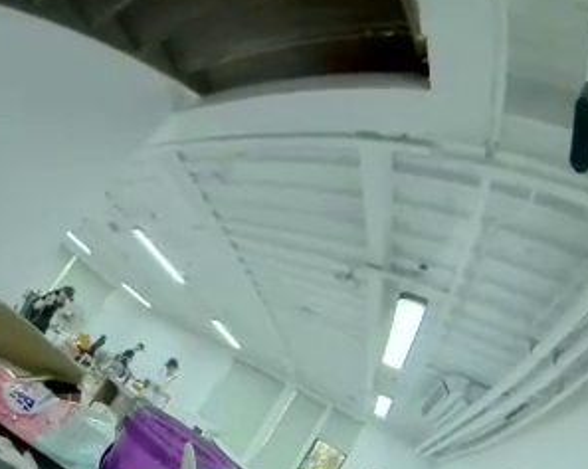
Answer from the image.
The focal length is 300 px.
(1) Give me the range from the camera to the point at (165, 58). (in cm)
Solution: 153.7 centimetres
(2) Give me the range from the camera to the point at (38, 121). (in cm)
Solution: 104.3 centimetres
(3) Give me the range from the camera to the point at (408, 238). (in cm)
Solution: 217.8 centimetres
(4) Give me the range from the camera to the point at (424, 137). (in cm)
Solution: 137.9 centimetres
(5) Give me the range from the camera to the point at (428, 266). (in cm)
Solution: 225.4 centimetres
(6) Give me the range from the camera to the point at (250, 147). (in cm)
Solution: 220.9 centimetres
